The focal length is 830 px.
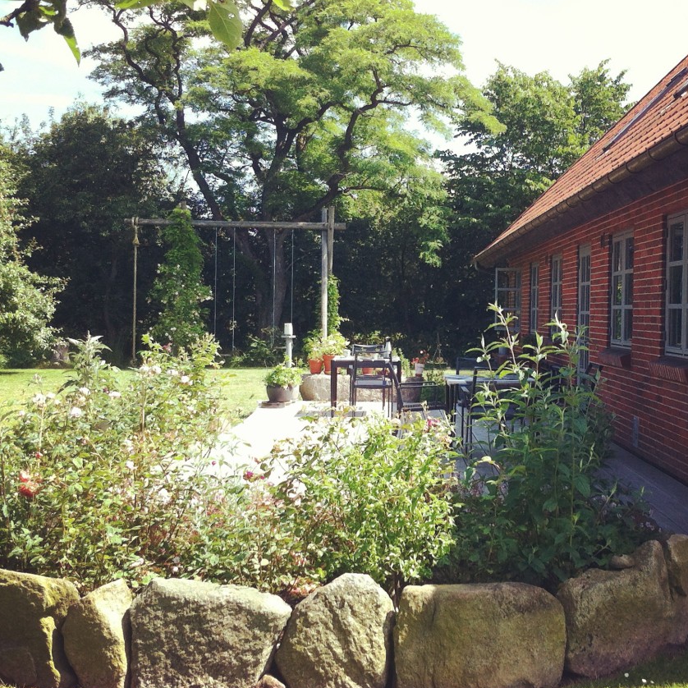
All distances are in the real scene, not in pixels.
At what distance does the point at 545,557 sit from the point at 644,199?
4.76m

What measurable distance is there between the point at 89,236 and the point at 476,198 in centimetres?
1126

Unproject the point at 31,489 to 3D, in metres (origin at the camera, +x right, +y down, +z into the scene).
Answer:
(-1.29, 0.60, 3.44)

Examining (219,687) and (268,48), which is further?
(268,48)

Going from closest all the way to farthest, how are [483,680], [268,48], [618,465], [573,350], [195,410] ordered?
[483,680], [573,350], [195,410], [618,465], [268,48]

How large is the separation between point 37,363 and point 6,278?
12.1 feet

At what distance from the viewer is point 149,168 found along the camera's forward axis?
80.8 feet

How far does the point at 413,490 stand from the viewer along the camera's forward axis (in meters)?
3.63

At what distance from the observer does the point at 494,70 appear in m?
26.6

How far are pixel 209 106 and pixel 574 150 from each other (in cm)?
1061

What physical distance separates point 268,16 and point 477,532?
22.8m

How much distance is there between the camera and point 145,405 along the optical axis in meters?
4.40

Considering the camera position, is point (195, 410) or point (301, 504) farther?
point (195, 410)

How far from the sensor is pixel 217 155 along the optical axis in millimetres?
24480

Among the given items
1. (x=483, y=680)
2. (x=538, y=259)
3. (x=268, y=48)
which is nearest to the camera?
(x=483, y=680)

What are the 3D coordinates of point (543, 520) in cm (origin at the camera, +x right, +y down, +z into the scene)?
(84, 75, 350)

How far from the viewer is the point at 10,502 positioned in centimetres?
357

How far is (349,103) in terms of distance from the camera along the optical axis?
2159 cm

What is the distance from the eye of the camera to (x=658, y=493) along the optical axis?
579 cm

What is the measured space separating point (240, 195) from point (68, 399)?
67.6ft

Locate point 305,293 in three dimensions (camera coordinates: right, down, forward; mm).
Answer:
(-1132, -1468, 23982)

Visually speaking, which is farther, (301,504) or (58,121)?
(58,121)

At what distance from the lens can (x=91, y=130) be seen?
77.4 feet
